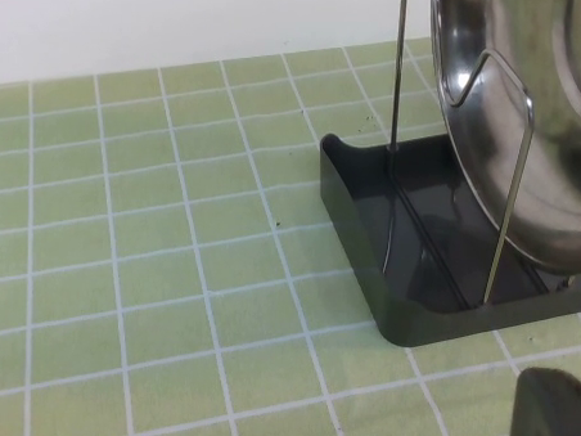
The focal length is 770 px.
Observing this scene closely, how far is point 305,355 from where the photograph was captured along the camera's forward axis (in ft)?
1.361

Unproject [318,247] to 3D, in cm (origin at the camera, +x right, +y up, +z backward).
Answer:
(1.7, -1.8, -47.5)

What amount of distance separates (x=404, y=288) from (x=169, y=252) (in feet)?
0.472

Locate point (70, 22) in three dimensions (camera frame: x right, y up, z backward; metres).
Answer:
(-0.167, 0.148, -0.587)

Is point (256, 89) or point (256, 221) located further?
point (256, 89)

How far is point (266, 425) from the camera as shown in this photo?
1.260 ft

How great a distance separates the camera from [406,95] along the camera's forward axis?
59.3 cm

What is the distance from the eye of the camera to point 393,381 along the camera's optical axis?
0.402 meters

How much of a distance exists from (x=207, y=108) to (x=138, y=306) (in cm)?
19.8

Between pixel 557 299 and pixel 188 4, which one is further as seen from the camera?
pixel 188 4

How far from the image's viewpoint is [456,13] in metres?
0.454

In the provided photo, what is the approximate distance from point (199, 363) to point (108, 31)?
30.3 cm

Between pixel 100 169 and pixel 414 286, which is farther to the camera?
pixel 100 169

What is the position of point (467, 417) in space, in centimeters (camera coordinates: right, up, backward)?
(8.7, -9.8, -38.6)

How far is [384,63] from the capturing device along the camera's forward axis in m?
0.625

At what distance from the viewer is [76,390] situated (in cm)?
40.1

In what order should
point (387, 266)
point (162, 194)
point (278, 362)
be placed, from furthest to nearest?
1. point (162, 194)
2. point (387, 266)
3. point (278, 362)

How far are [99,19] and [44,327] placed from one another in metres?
0.264

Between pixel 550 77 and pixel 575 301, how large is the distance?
0.122 meters

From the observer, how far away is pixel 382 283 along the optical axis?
404mm

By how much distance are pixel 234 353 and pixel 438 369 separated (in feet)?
0.355

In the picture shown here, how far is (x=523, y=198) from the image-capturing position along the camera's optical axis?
1.430ft

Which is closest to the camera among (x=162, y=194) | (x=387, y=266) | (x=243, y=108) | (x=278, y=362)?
(x=278, y=362)
